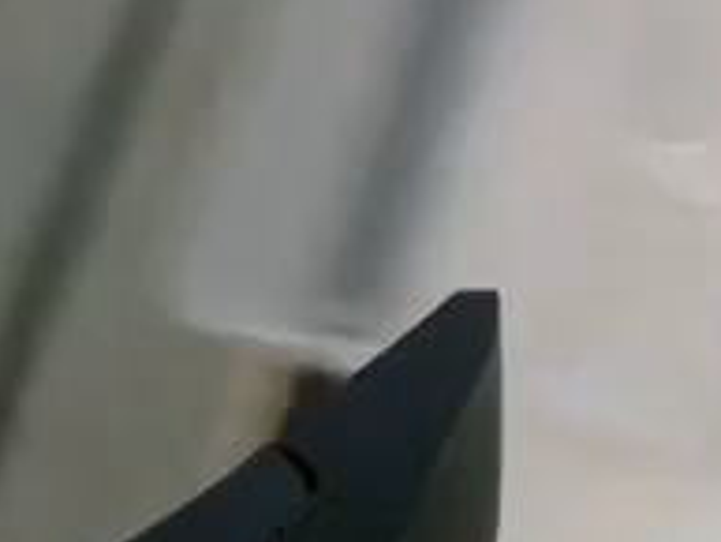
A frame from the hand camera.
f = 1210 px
Quick one: depth of the point at column 31, row 80? Measure in cm. Roughly is fine. 214 centimetres.
Find the real distance, not the image one, between the point at column 517, row 9 and the point at column 84, row 173. Measure in cm. Roughly is fine. 161 centimetres.
I want to know how far the point at column 330, row 84 is from the camera. Measure in cm. Roughly is fine. 36 centimetres.
